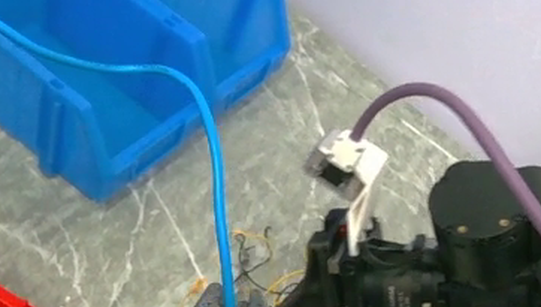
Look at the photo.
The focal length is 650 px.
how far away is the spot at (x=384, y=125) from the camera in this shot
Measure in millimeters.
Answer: Its depth is about 811 mm.
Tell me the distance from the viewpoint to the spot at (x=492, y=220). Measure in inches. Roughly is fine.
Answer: 14 in, roughly.
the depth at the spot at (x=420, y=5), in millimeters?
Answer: That's 840 mm.
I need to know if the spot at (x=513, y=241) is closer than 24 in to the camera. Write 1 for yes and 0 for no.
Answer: 1
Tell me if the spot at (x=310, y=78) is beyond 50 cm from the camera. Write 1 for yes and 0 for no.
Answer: 1
